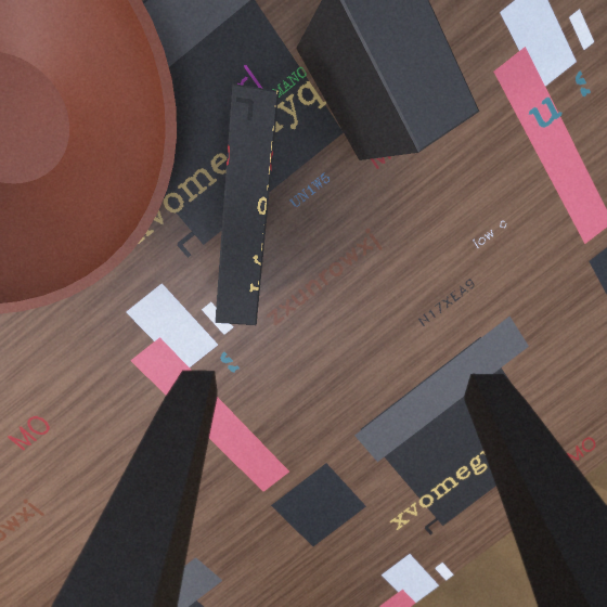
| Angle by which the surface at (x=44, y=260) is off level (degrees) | 42 |
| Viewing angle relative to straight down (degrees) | 18 |
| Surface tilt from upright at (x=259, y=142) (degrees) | 90 |
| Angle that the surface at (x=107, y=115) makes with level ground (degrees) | 36 |
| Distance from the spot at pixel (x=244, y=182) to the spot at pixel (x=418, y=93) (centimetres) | 7 |
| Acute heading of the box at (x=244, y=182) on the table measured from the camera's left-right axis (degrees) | 83 |
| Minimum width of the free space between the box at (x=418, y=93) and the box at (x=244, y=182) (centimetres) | 3 |
